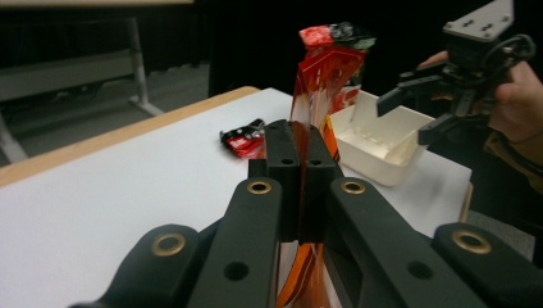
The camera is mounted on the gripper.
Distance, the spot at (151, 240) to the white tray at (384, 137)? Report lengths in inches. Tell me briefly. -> The spot at (151, 240) and the white tray at (384, 137) sit about 22.5 in from each other.
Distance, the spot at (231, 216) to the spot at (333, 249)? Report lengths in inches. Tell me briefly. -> The spot at (231, 216) and the spot at (333, 249) sit about 1.3 in from each other.
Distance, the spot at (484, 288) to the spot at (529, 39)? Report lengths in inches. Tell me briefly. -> The spot at (484, 288) and the spot at (529, 39) sit about 14.1 in from each other.
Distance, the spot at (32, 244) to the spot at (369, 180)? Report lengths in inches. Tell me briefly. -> The spot at (32, 244) and the spot at (369, 180) sit about 18.5 in from each other.
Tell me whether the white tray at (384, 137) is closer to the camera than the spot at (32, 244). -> Nope.
